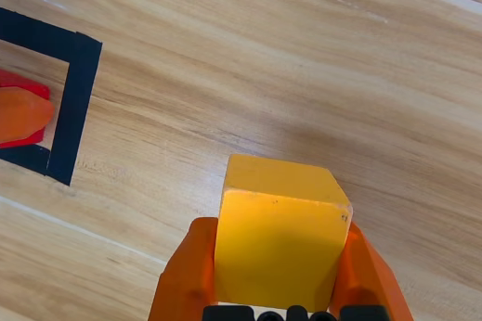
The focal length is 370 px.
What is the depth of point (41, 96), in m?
0.24
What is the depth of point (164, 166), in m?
0.25
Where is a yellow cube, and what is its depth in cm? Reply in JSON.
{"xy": [285, 211], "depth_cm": 11.6}
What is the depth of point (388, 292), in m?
0.10
